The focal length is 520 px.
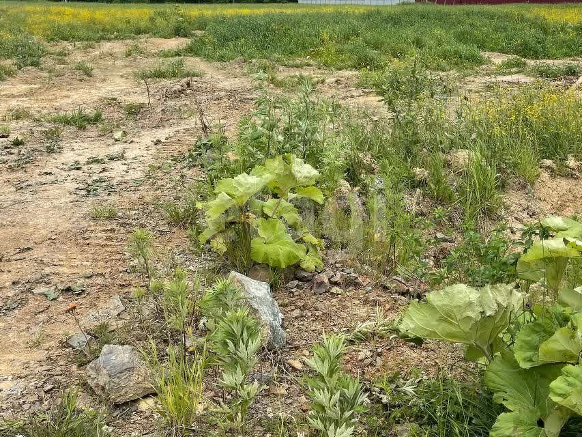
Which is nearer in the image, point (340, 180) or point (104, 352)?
point (104, 352)

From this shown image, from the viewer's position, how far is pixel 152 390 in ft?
7.87

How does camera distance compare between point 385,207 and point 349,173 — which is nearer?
point 385,207

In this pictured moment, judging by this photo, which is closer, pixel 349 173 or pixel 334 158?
pixel 334 158

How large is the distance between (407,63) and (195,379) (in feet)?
14.1

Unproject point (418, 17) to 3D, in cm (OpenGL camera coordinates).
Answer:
(384, 604, -1564)

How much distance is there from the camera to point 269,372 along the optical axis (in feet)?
8.26

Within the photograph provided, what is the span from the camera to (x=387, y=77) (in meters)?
5.28

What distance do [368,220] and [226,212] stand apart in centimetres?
105

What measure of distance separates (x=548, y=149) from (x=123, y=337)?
4508 mm

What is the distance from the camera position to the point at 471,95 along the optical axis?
24.8 feet

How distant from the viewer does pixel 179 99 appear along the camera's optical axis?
791 cm

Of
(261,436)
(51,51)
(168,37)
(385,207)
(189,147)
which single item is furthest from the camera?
(168,37)

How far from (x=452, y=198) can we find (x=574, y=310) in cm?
247

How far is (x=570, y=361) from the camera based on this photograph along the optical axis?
1.66 m

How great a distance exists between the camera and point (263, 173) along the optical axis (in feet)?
11.3

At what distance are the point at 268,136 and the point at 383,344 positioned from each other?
1975 millimetres

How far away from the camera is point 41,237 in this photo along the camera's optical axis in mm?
3902

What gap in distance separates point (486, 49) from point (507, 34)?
3.92ft

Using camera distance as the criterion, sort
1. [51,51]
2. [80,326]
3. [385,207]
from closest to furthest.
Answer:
[80,326], [385,207], [51,51]

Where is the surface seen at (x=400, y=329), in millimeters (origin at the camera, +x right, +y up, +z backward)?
(422, -426, -1999)

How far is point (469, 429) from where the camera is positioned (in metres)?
1.99

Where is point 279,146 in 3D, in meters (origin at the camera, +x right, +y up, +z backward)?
(-0.09, 0.56, -4.06)
